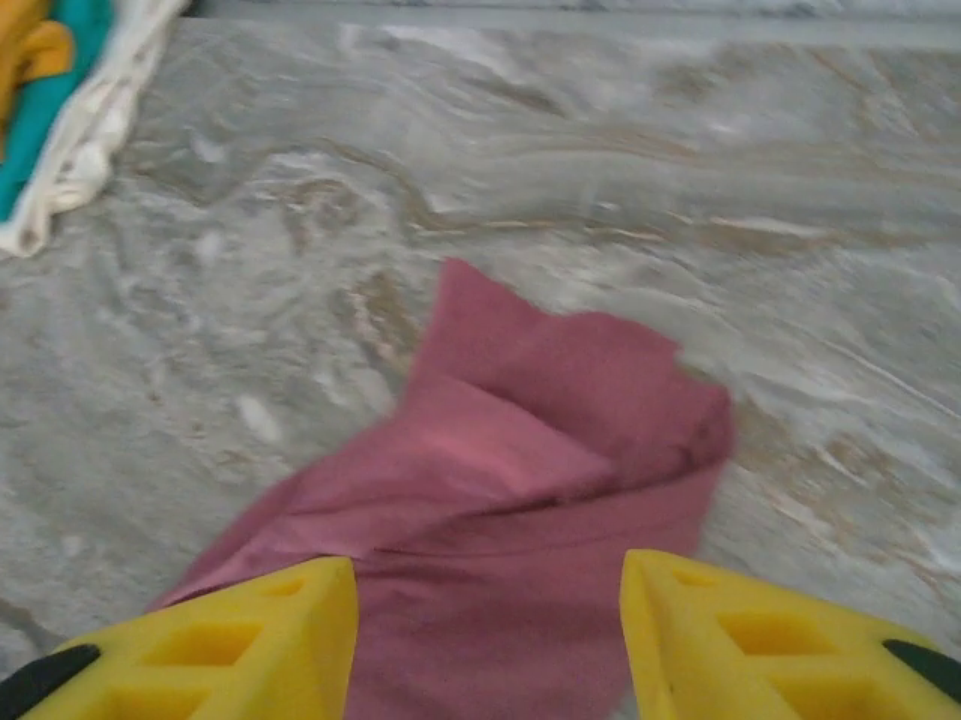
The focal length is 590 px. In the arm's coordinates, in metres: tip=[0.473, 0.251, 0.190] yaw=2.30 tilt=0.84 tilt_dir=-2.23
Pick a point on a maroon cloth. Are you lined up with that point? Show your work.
Maroon cloth: at (548, 446)
Where the gripper would land if lowered straight down: (568, 589)
Offset right in the picture ≈ -0.002 m
Offset up in the picture ≈ 0.054 m
Picture right, in the arm's axes = (cos(yaw), sin(yaw)) = (cos(2.30), sin(2.30)) = (-0.666, 0.746)
Picture up, in the arm's axes = (-sin(yaw), cos(yaw)) = (-0.746, -0.666)
Move = offset right × picture right + offset up × picture up = -0.002 × (-0.666, 0.746) + 0.054 × (-0.746, -0.666) = (-0.039, -0.037) m
New position = tip + move = (0.473, 0.251) + (-0.039, -0.037) = (0.434, 0.214) m
Length of the move = √((-0.039)² + (-0.037)²) = 0.054 m
Lined up (within 0.02 m)? 0.054 ≥ 0.02, so no
